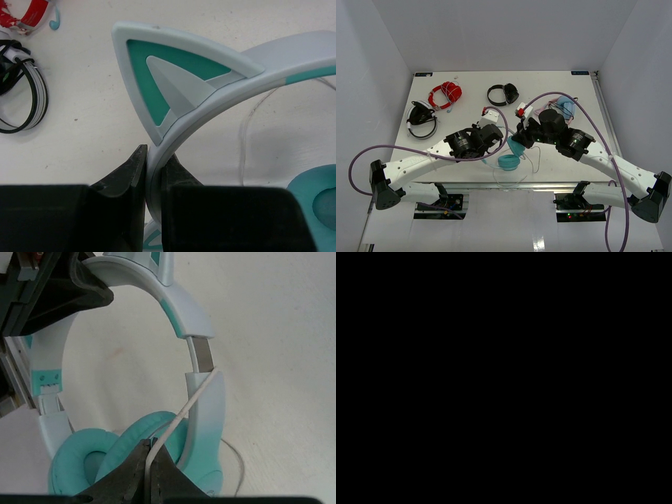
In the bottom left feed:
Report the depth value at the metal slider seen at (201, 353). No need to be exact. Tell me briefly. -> Roughly 6 inches.
